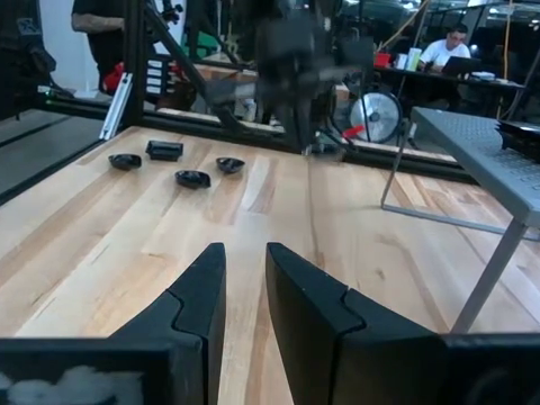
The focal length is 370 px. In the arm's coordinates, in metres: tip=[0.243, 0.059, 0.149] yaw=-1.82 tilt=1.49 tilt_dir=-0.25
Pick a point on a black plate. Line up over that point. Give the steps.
Black plate: pixel (191, 179)
Spot straight below the gripper: below the image
Gap right in the image ≈ -0.041 m
Gap up in the image ≈ 0.415 m
Image right, in the arm's axes = (cos(yaw), sin(yaw)) = (cos(-1.82), sin(-1.82)) = (-0.247, -0.969)
Image up, in the arm's axes = (-sin(yaw), cos(yaw)) = (0.969, -0.247)
Move = gap right × image right + gap up × image up = -0.041 × (-0.247, -0.969) + 0.415 × (0.969, -0.247) = (0.412, -0.063) m
Target = tip + move = (0.243, 0.059) + (0.412, -0.063) = (0.655, -0.004) m
Length of the move = √(0.412² + (-0.063)²) = 0.417 m
Lined up to begin with (within 0.02 m)? 0.417 ≥ 0.02, so no
